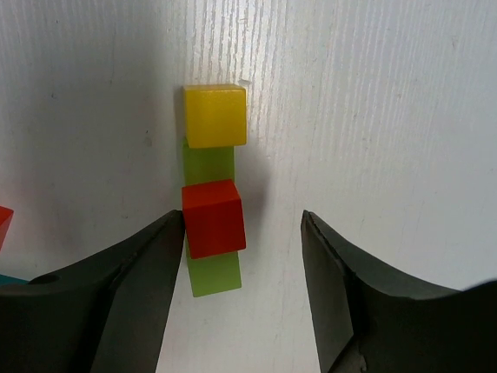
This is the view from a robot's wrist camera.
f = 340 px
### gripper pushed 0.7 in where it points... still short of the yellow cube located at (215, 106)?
yes

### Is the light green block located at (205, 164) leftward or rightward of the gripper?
Left, judging by the image.

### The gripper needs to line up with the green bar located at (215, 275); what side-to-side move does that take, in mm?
14 mm to the left, roughly.

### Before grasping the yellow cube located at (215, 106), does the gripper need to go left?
yes

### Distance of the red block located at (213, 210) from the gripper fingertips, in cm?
Close to 1.4 cm.

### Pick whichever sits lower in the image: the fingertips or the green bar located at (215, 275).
The green bar located at (215, 275) is lower in the image.

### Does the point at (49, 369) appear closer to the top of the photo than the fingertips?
No.

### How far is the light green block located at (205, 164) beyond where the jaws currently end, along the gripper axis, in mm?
The light green block located at (205, 164) is 24 mm ahead.

